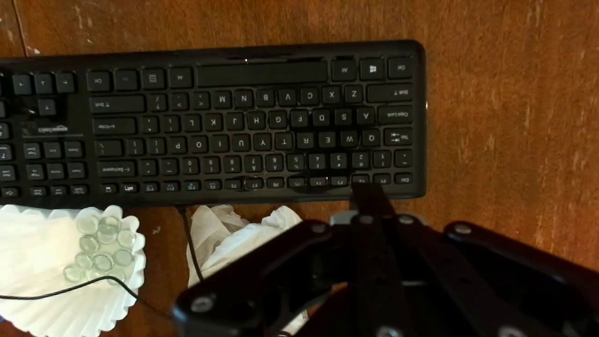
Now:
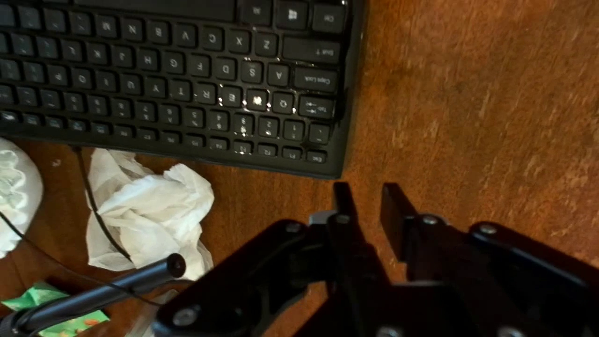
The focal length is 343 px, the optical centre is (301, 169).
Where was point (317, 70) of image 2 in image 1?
[396, 107]
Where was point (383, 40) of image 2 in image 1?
[439, 79]
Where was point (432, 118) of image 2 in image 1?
[488, 134]
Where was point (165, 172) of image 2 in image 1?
[264, 219]
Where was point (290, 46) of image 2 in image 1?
[373, 92]
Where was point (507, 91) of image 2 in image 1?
[542, 103]
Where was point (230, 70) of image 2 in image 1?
[326, 118]
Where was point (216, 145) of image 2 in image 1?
[316, 183]
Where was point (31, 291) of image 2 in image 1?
out of view
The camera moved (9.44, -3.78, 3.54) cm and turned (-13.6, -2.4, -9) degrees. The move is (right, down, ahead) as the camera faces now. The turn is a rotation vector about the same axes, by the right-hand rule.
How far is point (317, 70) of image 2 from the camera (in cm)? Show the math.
In image 1: (396, 107)
Lens distortion: small
Without the rotation = (396, 107) rotated by (13.6, 2.4, 9) degrees = (435, 35)
Disparity in x = 435 - 317 = 118 px
Pixels from centre = 435 - 301 = 134 px
Depth = (focal length * move right - pixels from centre * move ahead) / disparity = (343 * 9.44 - 134 * 3.54) / 118 = (3237.92 - 474.36) / 118 = 2763.56 / 118 = 23.4 cm
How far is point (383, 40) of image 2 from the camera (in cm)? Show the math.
In image 1: (439, 79)
Lens distortion: small
Without the rotation = (439, 79) rotated by (13.6, 2.4, 9) degrees = (490, 10)
Disparity in x = 490 - 383 = 107 px
Pixels from centre = 490 - 301 = 189 px
Depth = (focal length * move right - pixels from centre * move ahead) / disparity = (343 * 9.44 - 189 * 3.54) / 107 = (3237.92 - 669.06) / 107 = 2568.86 / 107 = 24.0 cm
